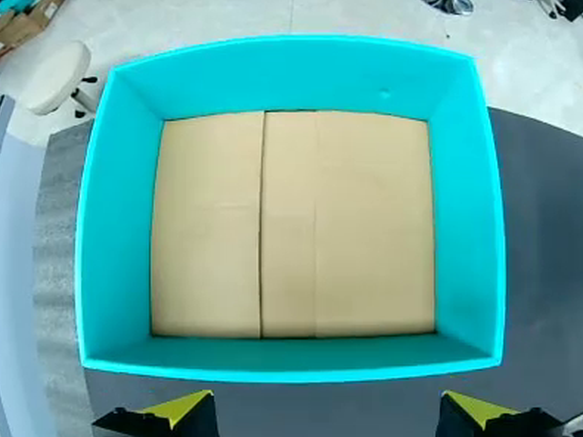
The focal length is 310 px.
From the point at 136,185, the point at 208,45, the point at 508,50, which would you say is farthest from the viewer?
the point at 508,50

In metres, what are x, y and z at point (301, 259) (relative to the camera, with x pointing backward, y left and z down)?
(-0.355, -0.012, 0.046)

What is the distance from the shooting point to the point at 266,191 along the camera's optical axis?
37.3cm

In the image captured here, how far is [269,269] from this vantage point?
13.95 inches

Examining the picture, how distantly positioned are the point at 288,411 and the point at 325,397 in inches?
1.93

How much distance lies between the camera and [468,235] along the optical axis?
0.869 ft

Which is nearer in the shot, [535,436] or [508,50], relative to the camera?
[535,436]

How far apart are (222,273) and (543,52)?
7.331 ft

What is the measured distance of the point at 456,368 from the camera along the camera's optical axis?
0.20 m

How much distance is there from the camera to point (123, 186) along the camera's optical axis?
1.016ft

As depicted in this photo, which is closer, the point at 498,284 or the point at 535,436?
the point at 535,436

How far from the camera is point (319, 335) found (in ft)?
1.10

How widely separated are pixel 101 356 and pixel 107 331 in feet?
0.10

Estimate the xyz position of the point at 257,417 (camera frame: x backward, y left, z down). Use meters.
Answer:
(-0.325, 0.048, 0.238)

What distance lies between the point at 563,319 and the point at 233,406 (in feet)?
1.61

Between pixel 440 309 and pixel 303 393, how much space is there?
7.56 inches

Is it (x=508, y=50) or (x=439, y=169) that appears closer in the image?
(x=439, y=169)

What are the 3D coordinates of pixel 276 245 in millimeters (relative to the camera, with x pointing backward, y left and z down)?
(-359, 17, 31)

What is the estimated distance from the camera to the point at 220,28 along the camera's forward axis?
134.3 cm

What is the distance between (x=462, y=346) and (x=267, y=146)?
1.031ft

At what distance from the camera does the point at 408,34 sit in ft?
4.30

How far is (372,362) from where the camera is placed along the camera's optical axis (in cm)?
22.2

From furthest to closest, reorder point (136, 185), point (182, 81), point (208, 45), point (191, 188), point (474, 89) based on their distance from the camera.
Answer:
point (191, 188), point (136, 185), point (182, 81), point (208, 45), point (474, 89)
